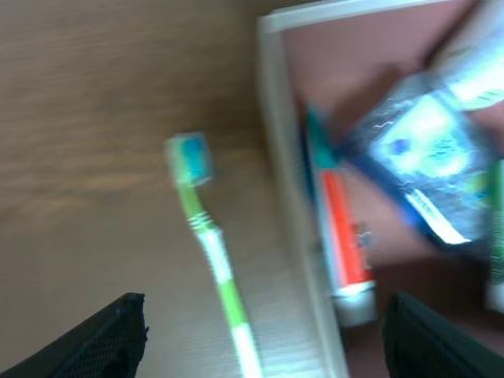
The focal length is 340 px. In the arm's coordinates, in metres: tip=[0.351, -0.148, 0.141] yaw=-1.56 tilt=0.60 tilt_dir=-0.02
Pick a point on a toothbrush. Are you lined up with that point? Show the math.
Toothbrush: at (187, 146)
Where the gripper would land if lowered vertically: (250, 267)
Error right in the picture ≈ -0.048 m
Error up in the picture ≈ 0.088 m
Picture right, in the arm's axes = (cos(yaw), sin(yaw)) = (cos(-1.56), sin(-1.56)) = (0.011, -1.000)
Picture up, in the arm's axes = (-sin(yaw), cos(yaw)) = (1.000, 0.011)
Move = error right × picture right + error up × picture up = -0.048 × (0.011, -1.000) + 0.088 × (1.000, 0.011) = (0.087, 0.049) m
Target = tip + move = (0.351, -0.148) + (0.087, 0.049) = (0.438, -0.099) m
Distance to move = √(0.087² + 0.049²) = 0.100 m
Lined up (within 0.02 m)? 0.100 ≥ 0.02, so no
